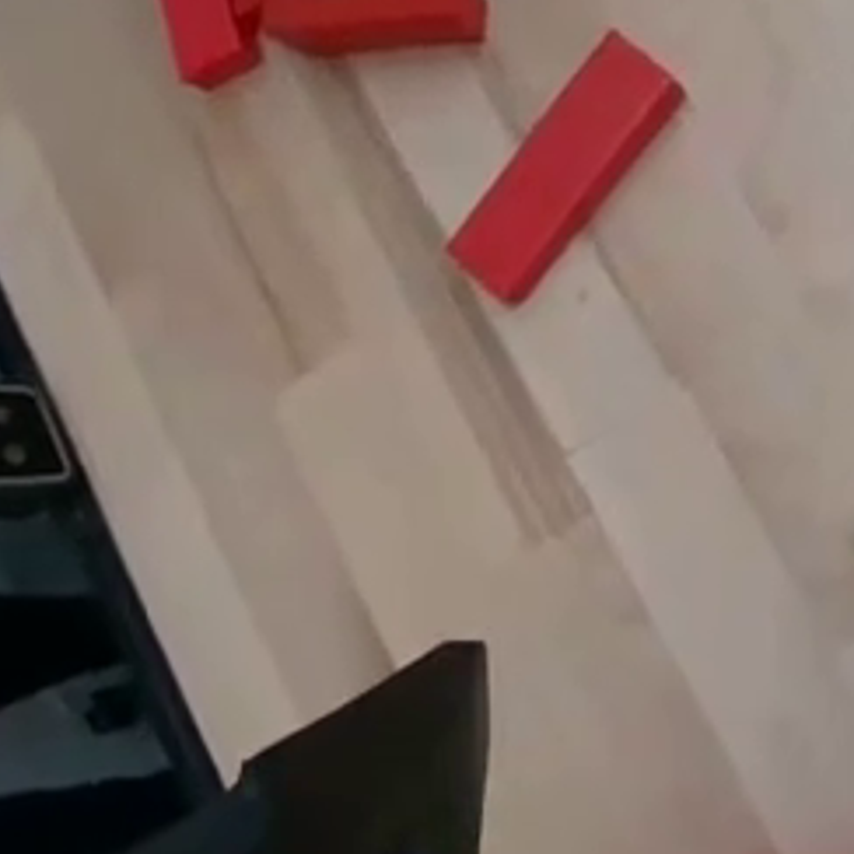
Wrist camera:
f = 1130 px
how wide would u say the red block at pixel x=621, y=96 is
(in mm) ~32 millimeters.
